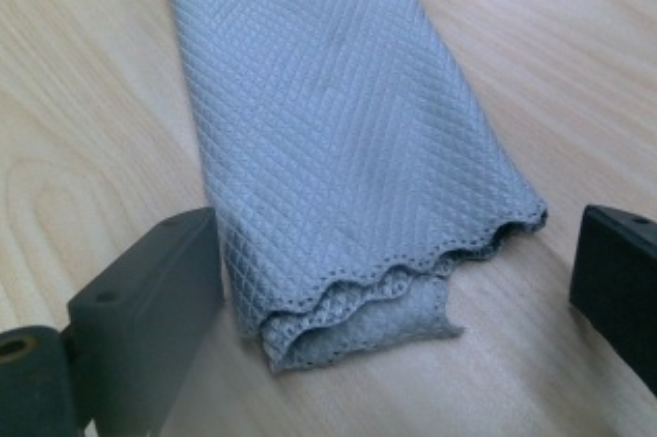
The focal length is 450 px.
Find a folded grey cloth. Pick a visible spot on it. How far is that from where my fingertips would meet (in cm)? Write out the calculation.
Where the fingertips would meet: pixel (391, 230), depth ≈ 11.2 cm
Folded grey cloth: pixel (332, 131), depth ≈ 11.3 cm
Ahead = object depth − fingertip depth = 11.3 − 11.2 = 0.1 cm
Right of the fingertips ≈ -1.5 cm
Down from the fingertips ≈ -2.5 cm
Total distance = √(ahead² + right² + down²) = √(0.1² + (-1.5)² + (-2.5)²) = 2.9 cm
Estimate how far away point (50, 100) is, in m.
0.133
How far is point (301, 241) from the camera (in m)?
0.097
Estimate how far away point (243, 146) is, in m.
0.111
